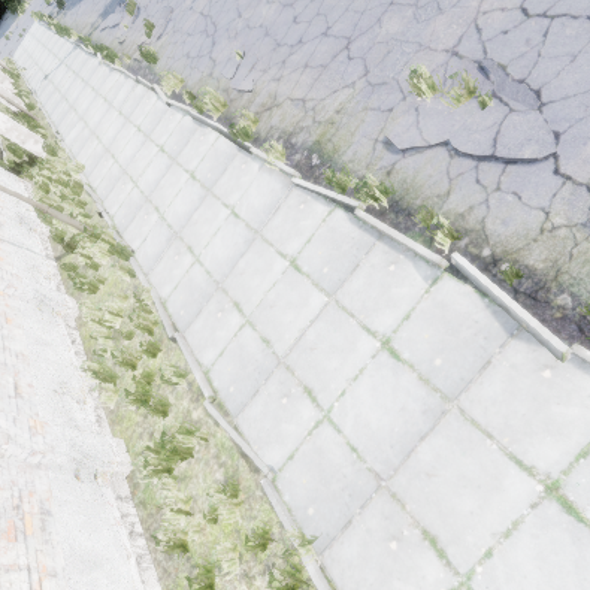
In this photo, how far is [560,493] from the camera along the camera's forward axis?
3648 mm

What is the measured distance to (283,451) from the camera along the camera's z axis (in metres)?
5.39

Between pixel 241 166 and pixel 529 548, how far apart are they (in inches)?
271

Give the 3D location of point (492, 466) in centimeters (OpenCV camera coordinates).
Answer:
(164, 144, 401)

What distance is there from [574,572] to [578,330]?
5.98 feet

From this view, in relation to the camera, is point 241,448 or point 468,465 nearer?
point 468,465

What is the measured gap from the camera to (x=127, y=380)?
795 centimetres

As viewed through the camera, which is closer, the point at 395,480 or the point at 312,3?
the point at 395,480

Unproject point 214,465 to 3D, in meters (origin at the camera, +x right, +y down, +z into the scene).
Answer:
(-1.02, 2.15, 5.96)

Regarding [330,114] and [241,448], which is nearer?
[241,448]

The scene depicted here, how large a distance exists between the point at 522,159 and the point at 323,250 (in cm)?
248

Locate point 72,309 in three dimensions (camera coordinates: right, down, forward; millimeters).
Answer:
(-4761, 328, 10061)

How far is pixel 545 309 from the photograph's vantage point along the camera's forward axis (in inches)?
168

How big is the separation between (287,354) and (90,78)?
16.1 meters

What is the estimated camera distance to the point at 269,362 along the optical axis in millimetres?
6080

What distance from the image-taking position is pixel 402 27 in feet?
23.3

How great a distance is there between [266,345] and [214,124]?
205 inches

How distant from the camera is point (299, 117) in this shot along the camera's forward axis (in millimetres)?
7867

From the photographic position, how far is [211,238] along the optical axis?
8.08 m

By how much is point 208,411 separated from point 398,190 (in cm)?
368

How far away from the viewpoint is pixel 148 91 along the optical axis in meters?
12.9

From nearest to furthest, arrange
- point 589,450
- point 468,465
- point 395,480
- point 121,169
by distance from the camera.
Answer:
1. point 589,450
2. point 468,465
3. point 395,480
4. point 121,169

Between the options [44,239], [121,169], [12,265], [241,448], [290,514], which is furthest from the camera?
[44,239]
